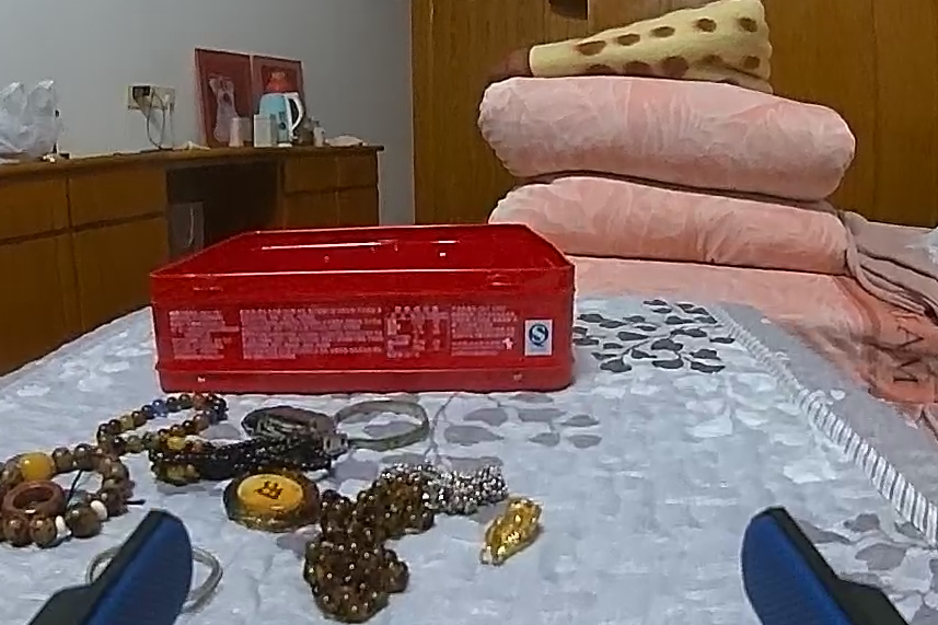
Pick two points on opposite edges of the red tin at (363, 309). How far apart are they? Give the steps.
True size ≈ 23.7 cm
Opposite edges: (151, 312), (574, 307)
Size in the image = sqrt((574 - 151)^2 + (312 - 307)^2) = 423 px
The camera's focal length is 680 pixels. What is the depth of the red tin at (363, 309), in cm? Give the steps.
Depth = focal length * true size / size in the image = 680 * 23.7 / 423 = 38.1 cm
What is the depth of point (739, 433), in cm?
30.4
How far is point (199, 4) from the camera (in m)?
2.424
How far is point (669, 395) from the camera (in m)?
0.358
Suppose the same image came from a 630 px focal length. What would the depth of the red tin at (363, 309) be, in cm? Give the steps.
Depth = focal length * true size / size in the image = 630 * 23.7 / 423 = 35.3 cm
